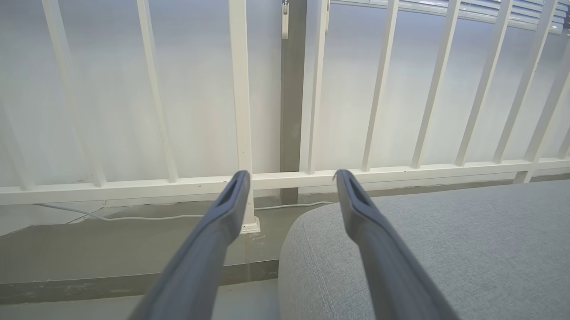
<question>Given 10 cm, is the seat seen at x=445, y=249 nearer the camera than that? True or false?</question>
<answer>False</answer>
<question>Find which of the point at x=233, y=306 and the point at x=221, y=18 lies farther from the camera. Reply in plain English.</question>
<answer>The point at x=221, y=18, I'd say.</answer>
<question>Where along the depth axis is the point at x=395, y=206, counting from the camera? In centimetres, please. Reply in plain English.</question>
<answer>Depth: 36.9 cm.</answer>
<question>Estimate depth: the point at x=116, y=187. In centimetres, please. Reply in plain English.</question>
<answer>The camera is 58.6 cm from the point at x=116, y=187.</answer>
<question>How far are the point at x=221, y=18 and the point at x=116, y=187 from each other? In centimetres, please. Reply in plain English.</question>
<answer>Approximately 59.4 cm.</answer>
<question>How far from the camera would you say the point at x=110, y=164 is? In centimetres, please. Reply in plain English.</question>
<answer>79.9 cm, roughly.</answer>
